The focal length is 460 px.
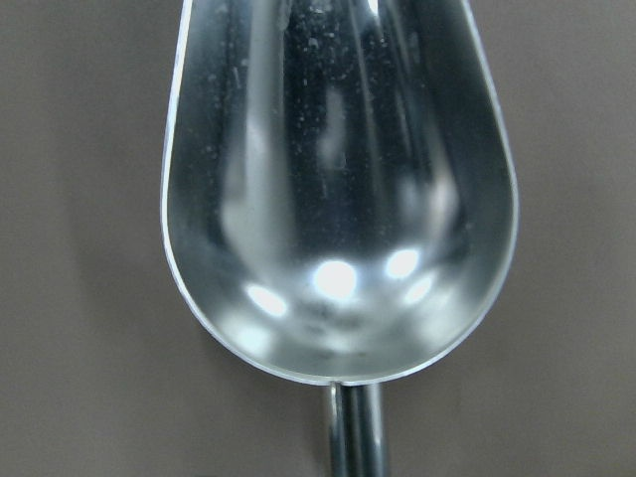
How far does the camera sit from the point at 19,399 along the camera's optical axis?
0.176m

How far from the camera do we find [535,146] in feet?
0.557

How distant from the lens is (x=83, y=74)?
0.162 meters

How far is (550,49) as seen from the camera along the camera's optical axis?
16.6cm

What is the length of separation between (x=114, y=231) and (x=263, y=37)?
0.087 meters

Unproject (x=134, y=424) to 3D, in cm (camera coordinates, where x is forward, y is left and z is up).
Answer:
(17.9, 7.2, -7.3)

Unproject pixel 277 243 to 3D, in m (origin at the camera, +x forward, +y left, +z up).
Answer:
(0.157, 0.014, -0.002)

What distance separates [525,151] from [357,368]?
0.100 meters

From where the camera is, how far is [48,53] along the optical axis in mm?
161

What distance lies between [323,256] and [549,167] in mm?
91

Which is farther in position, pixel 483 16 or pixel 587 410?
pixel 587 410

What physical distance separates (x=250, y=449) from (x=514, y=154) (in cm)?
15.2

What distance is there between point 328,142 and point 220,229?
4.7 cm

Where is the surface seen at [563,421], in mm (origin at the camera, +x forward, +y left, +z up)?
(184, -98, -74)

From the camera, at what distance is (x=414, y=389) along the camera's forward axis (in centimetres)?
18.0

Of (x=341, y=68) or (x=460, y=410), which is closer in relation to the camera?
(x=341, y=68)

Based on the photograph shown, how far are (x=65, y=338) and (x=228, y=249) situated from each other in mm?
76

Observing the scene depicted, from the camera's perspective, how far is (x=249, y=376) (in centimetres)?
17.8

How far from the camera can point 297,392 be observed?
0.179 m

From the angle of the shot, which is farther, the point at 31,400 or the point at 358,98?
the point at 31,400

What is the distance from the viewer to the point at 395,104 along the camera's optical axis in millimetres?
154
